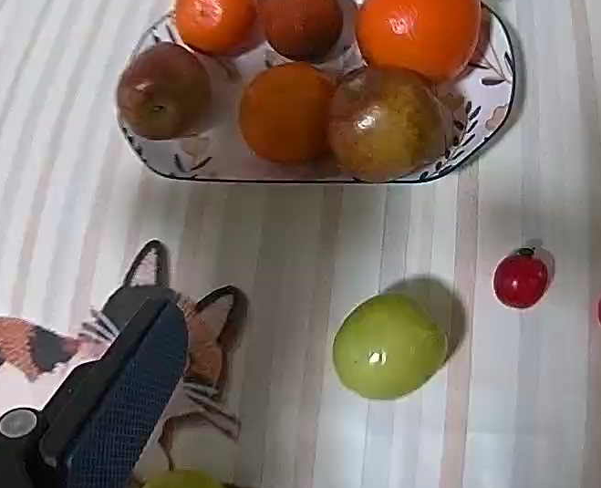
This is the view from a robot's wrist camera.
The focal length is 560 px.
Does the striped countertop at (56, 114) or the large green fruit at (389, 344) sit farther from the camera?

the striped countertop

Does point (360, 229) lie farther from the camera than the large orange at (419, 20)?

yes

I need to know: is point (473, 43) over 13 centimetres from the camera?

yes

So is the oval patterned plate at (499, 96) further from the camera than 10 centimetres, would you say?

yes

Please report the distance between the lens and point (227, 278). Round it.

36 centimetres

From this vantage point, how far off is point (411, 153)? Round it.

29 centimetres

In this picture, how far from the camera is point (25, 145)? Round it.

44 centimetres

